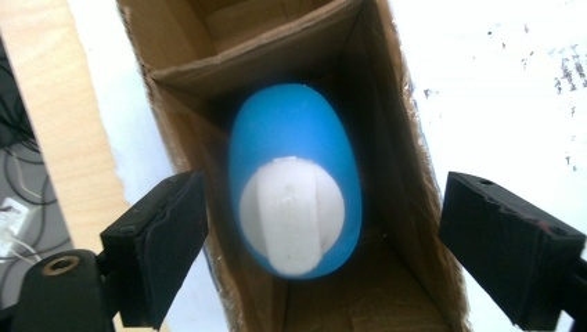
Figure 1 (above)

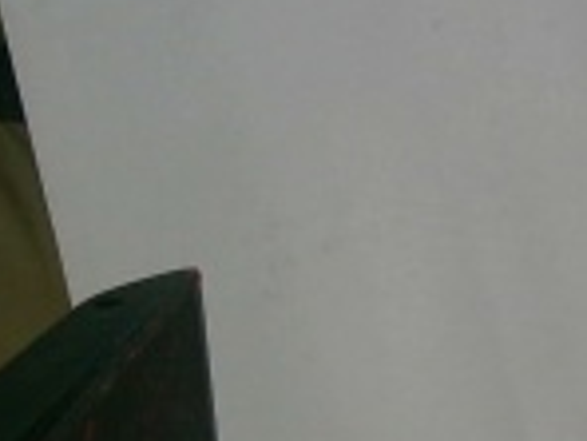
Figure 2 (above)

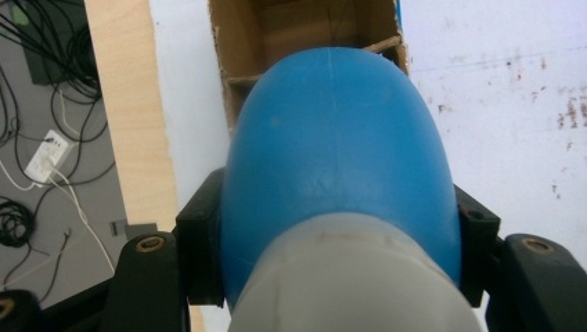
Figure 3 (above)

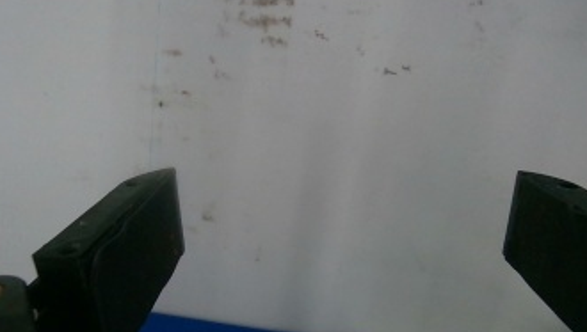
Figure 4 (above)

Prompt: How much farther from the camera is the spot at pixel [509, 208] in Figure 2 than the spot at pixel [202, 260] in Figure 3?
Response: 0.200 m

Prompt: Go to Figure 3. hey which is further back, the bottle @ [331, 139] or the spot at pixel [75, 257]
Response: the spot at pixel [75, 257]

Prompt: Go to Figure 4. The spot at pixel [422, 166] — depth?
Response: 0.233 m

